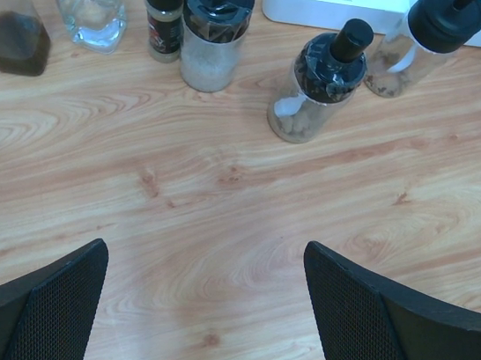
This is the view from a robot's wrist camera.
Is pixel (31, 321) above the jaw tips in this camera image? No.
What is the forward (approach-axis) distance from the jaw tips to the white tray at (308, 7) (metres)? Looks like 0.346 m.
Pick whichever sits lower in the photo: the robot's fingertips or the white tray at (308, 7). In the photo, the robot's fingertips appear lower than the white tray at (308, 7).
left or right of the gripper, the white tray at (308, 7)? The white tray at (308, 7)? right.
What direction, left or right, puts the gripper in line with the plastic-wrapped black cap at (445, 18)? Right, no doubt.
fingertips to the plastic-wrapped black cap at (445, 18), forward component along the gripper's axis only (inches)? 9.9 in more.
